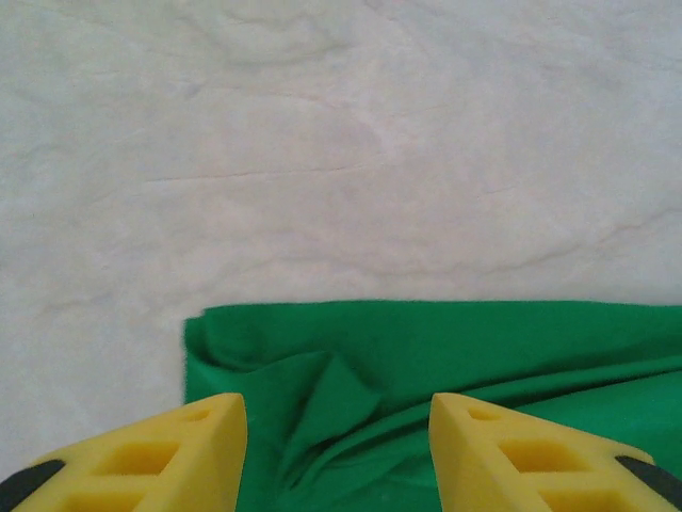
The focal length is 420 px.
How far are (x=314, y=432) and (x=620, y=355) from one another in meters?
0.14

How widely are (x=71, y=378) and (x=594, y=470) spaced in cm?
20.8

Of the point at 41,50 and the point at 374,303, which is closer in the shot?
the point at 374,303

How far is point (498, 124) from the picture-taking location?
0.696 ft

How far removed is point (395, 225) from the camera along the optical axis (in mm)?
204

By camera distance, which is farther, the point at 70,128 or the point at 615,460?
the point at 70,128

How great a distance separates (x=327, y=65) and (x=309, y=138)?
4.1 cm

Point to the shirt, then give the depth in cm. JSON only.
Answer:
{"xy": [480, 352], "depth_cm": 19.0}

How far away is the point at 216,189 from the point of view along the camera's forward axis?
0.677ft

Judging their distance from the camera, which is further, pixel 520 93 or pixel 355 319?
pixel 520 93

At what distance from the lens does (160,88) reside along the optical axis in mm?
215

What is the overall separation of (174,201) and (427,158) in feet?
0.42

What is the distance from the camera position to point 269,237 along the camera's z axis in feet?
0.67

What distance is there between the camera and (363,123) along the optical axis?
0.21 meters

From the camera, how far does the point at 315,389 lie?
18.6 centimetres

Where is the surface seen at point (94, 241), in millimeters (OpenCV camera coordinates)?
(-117, -8, 202)

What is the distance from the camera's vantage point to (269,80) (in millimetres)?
216

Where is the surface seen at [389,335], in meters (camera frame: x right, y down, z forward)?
(0.025, 0.036, 0.193)
